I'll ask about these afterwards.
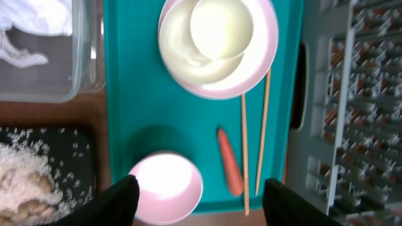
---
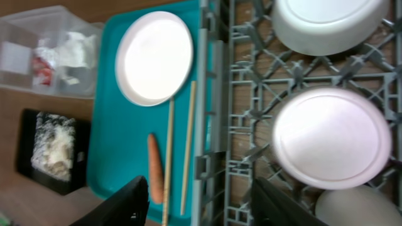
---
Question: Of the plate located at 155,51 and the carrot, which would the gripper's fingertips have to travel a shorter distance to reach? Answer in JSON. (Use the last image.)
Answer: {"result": "carrot"}

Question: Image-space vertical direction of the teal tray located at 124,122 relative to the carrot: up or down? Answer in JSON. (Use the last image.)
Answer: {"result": "up"}

